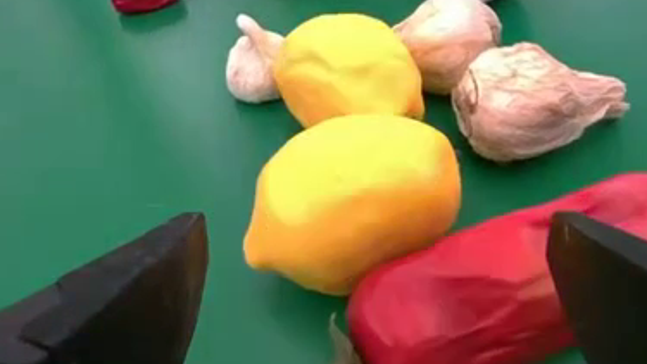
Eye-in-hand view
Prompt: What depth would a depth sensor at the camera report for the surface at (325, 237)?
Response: The camera sees the surface at (325, 237) at a depth of 16.2 centimetres.

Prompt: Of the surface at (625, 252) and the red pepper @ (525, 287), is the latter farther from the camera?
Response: Yep

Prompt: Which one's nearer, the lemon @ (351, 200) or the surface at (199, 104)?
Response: Of the lemon @ (351, 200) and the surface at (199, 104), the shallower in depth is the lemon @ (351, 200).

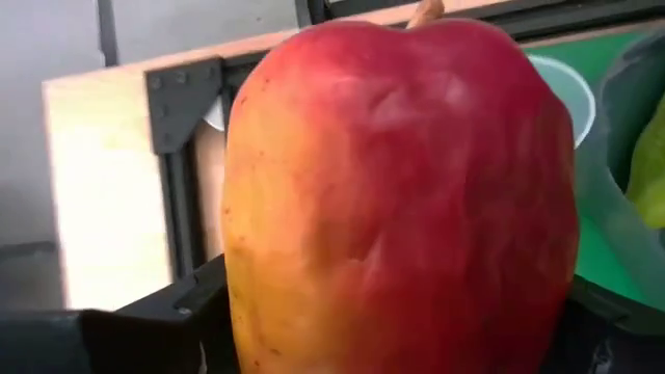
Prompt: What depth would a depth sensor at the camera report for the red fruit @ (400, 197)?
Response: The camera sees the red fruit @ (400, 197) at a depth of 5.6 centimetres.

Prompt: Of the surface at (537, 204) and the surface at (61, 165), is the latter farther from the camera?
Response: Yep

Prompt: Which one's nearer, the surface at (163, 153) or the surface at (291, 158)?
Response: Of the surface at (163, 153) and the surface at (291, 158), the shallower in depth is the surface at (291, 158).

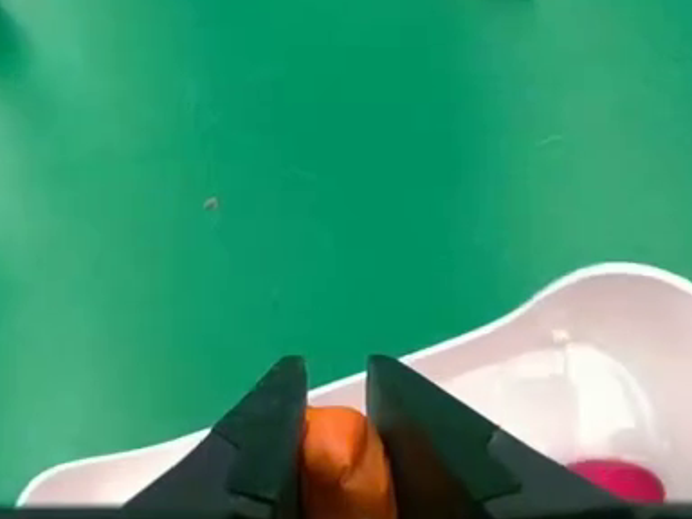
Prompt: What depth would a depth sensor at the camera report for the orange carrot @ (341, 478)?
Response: The camera sees the orange carrot @ (341, 478) at a depth of 7.8 centimetres.

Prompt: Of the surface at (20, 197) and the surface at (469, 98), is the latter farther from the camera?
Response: Nope

